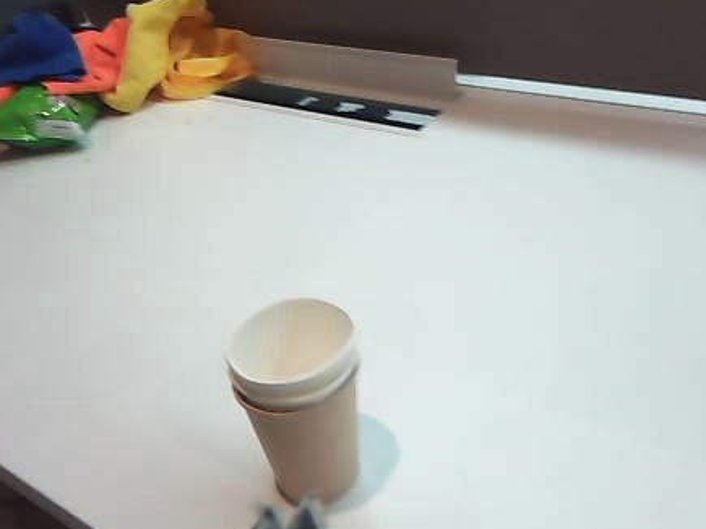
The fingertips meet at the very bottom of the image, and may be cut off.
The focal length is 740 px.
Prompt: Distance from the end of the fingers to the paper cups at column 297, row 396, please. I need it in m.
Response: 0.307

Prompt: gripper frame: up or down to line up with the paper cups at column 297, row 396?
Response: down

